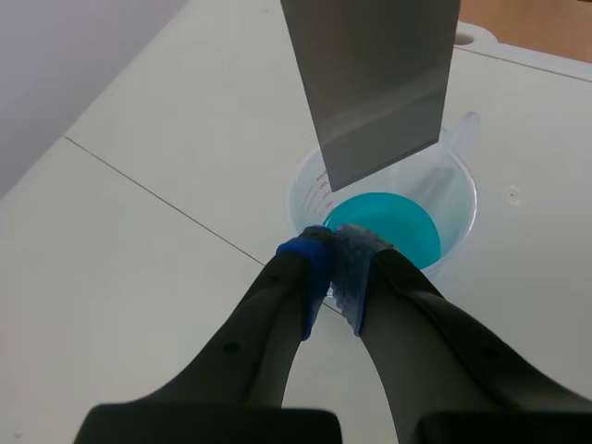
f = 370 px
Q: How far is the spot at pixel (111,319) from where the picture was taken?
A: 28.0 centimetres
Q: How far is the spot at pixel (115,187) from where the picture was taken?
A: 33.6 centimetres
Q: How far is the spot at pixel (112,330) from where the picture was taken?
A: 27.7 centimetres
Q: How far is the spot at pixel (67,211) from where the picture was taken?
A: 33.7 centimetres
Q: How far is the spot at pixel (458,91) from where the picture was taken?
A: 29.5 centimetres
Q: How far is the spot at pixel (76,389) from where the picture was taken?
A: 26.3 centimetres
